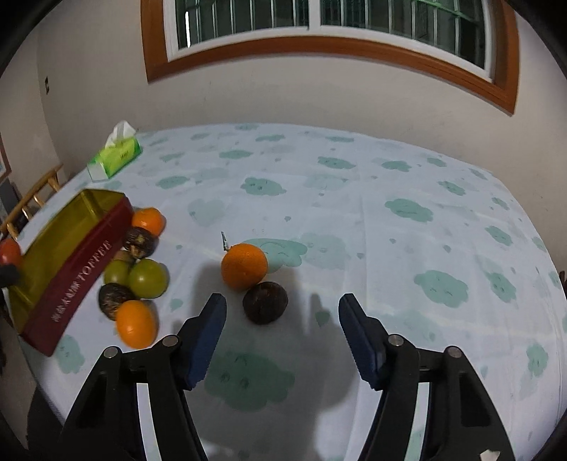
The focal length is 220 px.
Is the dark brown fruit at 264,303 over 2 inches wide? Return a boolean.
False

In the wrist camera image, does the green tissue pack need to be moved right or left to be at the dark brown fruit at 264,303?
right

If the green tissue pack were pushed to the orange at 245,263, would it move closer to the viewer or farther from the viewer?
closer

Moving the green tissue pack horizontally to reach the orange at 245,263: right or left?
right

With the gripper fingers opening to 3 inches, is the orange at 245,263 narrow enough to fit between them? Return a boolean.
True

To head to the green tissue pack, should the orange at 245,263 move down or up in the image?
up

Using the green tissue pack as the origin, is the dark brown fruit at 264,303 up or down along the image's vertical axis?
down

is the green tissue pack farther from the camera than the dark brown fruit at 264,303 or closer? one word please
farther

